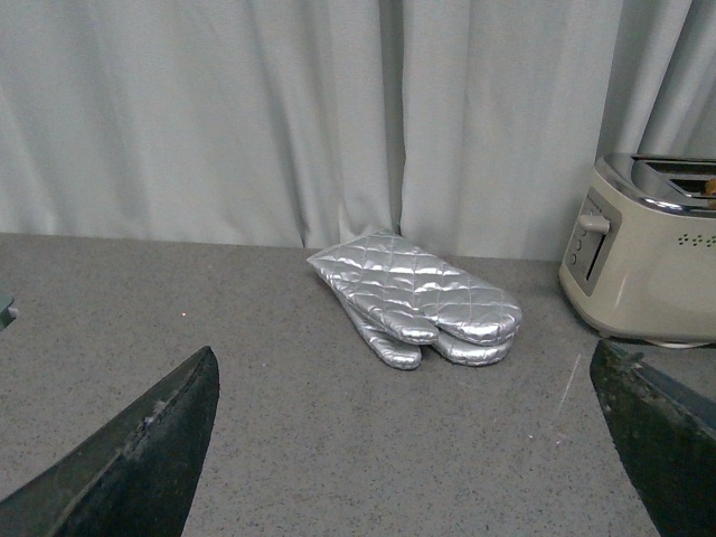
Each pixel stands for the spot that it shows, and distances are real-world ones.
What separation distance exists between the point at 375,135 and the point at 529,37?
21.6 centimetres

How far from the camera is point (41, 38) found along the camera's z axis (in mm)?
559

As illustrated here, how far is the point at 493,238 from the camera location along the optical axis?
2.233ft

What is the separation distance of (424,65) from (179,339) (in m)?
0.433

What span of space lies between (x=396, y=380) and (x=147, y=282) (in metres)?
0.372

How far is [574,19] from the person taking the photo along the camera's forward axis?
1.661 ft

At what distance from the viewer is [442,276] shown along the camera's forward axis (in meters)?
0.575

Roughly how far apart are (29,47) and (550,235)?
2.460ft

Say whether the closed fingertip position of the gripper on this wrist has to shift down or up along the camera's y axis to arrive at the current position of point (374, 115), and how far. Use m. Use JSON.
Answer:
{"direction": "up", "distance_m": 0.225}

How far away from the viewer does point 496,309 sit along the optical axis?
50.1 centimetres

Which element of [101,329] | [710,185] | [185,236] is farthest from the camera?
[185,236]

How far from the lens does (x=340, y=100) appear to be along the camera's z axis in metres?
0.568

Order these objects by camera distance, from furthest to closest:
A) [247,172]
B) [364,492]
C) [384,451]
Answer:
[247,172] > [384,451] > [364,492]

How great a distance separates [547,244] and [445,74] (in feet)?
0.988

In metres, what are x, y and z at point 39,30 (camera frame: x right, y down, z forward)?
(-0.397, -0.306, 0.554)

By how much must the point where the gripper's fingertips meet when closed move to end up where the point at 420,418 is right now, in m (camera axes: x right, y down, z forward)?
(0.050, 0.121, 0.330)

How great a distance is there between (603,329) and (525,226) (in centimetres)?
19.8

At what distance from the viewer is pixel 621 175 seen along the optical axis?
1.607 feet

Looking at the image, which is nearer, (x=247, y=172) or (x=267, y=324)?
(x=267, y=324)

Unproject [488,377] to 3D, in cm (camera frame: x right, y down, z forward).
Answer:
(14.2, 11.1, 48.3)

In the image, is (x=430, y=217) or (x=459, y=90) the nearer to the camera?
(x=459, y=90)

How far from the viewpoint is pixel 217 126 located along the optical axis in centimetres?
60.7

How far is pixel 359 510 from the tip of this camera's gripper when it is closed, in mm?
303

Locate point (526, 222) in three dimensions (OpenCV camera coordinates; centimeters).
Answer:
(24.9, -7.8, 65.8)

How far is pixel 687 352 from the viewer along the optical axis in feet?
1.725

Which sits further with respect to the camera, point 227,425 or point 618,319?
point 618,319

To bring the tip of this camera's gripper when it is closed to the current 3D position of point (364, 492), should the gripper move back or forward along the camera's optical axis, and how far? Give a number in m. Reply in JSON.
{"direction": "forward", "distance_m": 0.264}
